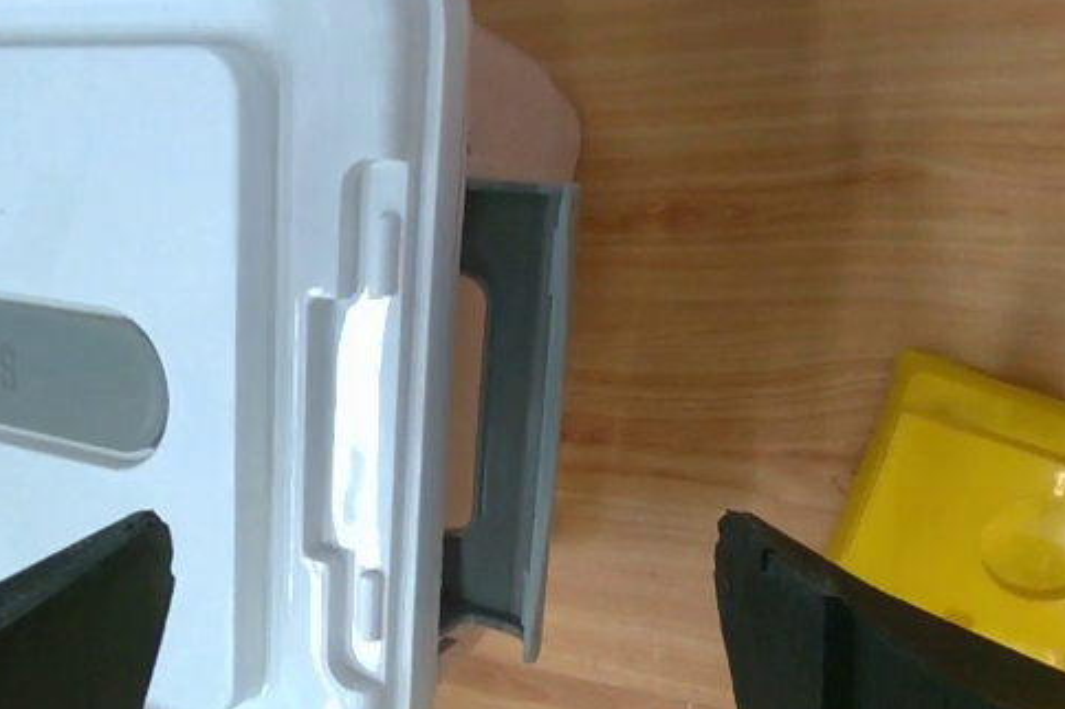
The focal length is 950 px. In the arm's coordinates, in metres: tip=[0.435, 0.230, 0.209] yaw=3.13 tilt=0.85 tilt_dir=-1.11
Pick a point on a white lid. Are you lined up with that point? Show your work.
White lid: at (51, 128)
Where the gripper would land if lowered vertically: (722, 404)
Offset right in the picture ~ -0.111 m
Offset up in the picture ~ 0.074 m
Picture right, in the arm's axes = (cos(yaw), sin(yaw)) = (cos(3.13), sin(3.13)) = (-1.000, 0.012)
Picture up, in the arm's axes = (-sin(yaw), cos(yaw)) = (-0.012, -1.000)
Move = offset right * picture right + offset up * picture up = -0.111 * (-1.000, 0.012) + 0.074 * (-0.012, -1.000) = (0.110, -0.075) m
Target = tip + move = (0.435, 0.230) + (0.110, -0.075) = (0.545, 0.155) m
Distance to move = sqrt(0.110**2 + (-0.075)**2) = 0.133 m
Lined up (within 0.02 m)? 0.133 >= 0.02, so no
